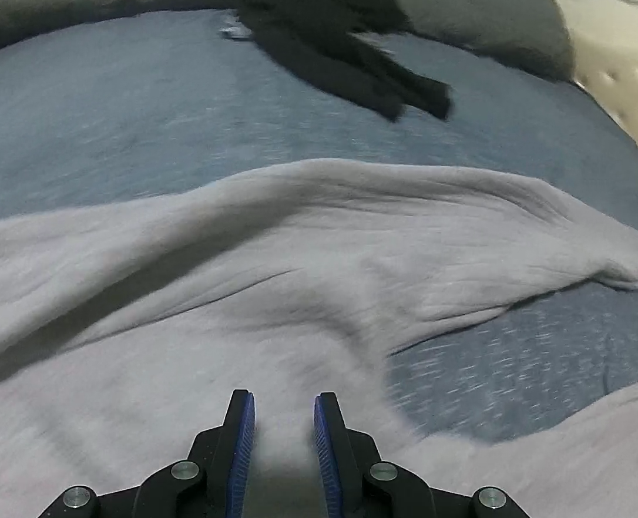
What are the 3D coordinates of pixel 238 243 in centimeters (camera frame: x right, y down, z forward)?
(-5.3, -1.1, 23.3)

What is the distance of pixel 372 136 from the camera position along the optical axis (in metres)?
0.40

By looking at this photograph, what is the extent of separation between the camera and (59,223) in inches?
7.57

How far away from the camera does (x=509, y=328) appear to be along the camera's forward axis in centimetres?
27.3

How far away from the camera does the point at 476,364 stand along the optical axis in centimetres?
24.5

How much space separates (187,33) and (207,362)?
2.011 feet

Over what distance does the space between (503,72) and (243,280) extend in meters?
0.95

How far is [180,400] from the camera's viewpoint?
0.16 m

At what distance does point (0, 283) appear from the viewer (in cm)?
16.1

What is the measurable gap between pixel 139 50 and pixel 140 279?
491mm

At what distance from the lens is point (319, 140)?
364 millimetres

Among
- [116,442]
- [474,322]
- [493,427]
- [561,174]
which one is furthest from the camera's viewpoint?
[561,174]

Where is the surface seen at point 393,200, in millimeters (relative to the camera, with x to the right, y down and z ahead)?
(61, -48, 288)

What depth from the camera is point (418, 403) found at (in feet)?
0.72

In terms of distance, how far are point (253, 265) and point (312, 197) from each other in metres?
0.08

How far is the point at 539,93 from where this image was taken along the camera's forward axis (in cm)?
76.3

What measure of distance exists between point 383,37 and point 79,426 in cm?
87.4

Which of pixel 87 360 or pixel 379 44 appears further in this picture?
pixel 379 44

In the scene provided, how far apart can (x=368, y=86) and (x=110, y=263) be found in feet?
1.39

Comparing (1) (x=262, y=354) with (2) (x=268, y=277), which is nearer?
(1) (x=262, y=354)

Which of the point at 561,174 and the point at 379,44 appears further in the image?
the point at 379,44

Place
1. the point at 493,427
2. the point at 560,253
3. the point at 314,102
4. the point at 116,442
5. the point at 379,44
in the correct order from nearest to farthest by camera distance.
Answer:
the point at 116,442 → the point at 493,427 → the point at 560,253 → the point at 314,102 → the point at 379,44

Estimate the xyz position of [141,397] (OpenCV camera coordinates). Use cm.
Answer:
(-8.9, 6.8, 15.6)
